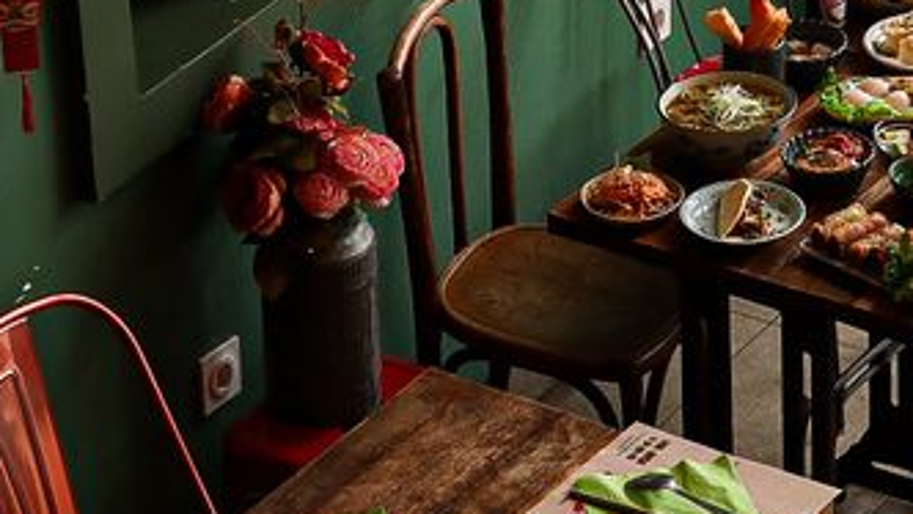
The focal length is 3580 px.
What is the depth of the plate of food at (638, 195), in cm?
620.3
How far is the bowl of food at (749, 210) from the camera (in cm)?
612.9
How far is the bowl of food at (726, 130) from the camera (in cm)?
639.8
